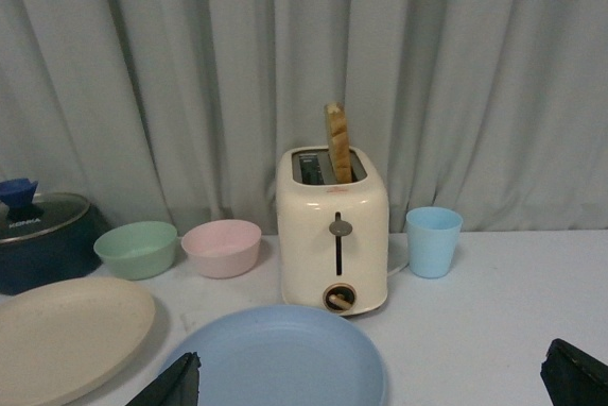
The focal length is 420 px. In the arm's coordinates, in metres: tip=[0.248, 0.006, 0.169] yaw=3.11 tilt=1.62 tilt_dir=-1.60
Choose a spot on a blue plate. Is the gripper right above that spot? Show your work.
Blue plate: pixel (278, 390)
Where the gripper would land: below the picture
Gap right in the picture ≈ -0.058 m
Gap up in the picture ≈ 0.236 m
Picture right, in the arm's axes = (cos(yaw), sin(yaw)) = (cos(3.11), sin(3.11)) = (-1.000, 0.032)
Picture up, in the arm's axes = (-sin(yaw), cos(yaw)) = (-0.032, -1.000)
Move = gap right * picture right + gap up * picture up = -0.058 * (-1.000, 0.032) + 0.236 * (-0.032, -1.000) = (0.050, -0.238) m
New position = tip + move = (0.248, 0.006) + (0.050, -0.238) = (0.298, -0.232) m
Length of the move = sqrt(0.050^2 + (-0.238)^2) = 0.243 m
Lined up (within 0.02 m)? 0.243 >= 0.02, so no
